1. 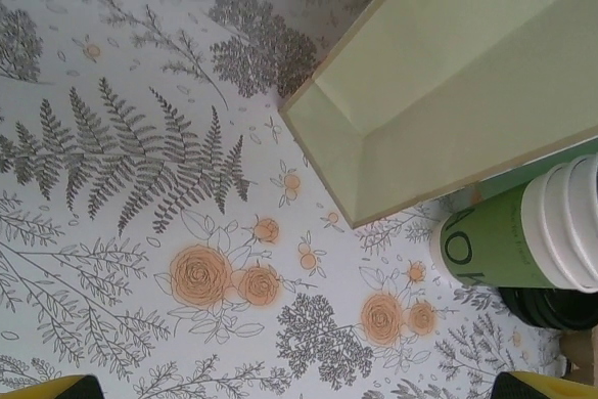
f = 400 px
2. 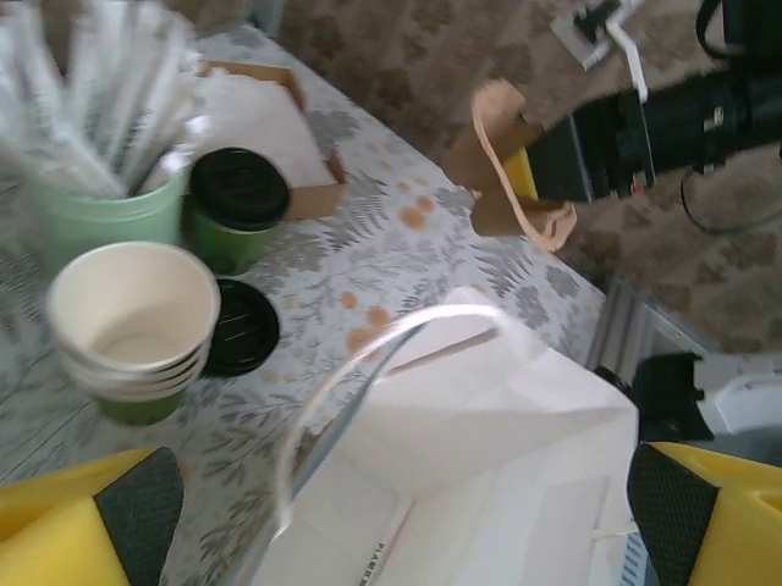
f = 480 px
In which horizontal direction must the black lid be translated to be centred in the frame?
right
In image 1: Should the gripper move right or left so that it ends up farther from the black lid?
left
